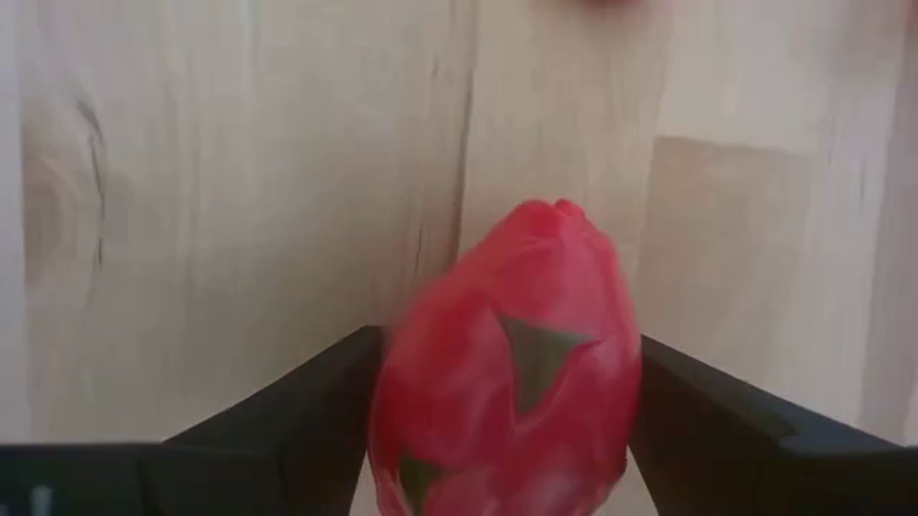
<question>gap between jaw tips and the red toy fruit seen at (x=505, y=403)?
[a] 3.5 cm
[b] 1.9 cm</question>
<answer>[a]</answer>
